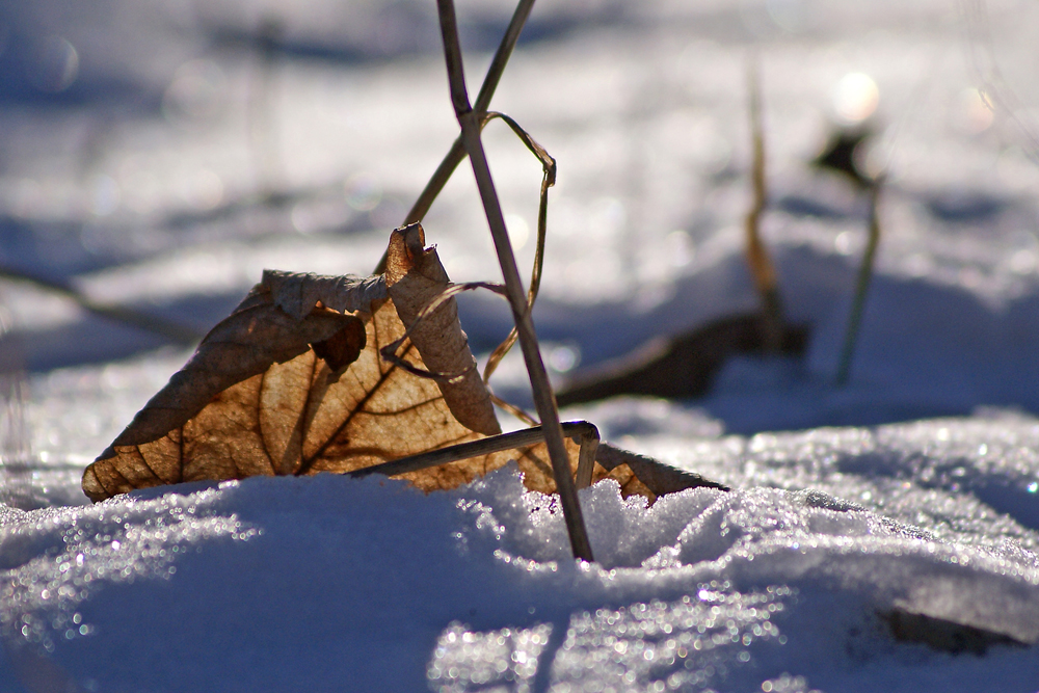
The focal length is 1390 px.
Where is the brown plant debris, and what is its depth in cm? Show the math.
Position in the image: (338, 392)
Edges: (135, 418), (712, 485)
Apparent span = sqrt((712 - 135)^2 + (485 - 418)^2) = 581 px
True span: about 8.6 cm
Distance = focal length * true span / apparent span = 1390 * 8.6 / 581 = 20.6 cm
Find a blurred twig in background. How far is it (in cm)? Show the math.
Position in the image: (755, 219)
Edges: (751, 57), (772, 352)
Apparent span = sqrt((772 - 751)^2 + (352 - 57)^2) = 296 px
True span: about 6.8 cm
Distance = focal length * true span / apparent span = 1390 * 6.8 / 296 = 31.9 cm
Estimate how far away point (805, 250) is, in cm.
36.5
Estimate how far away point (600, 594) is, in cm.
18.0
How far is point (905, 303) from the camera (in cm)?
34.6
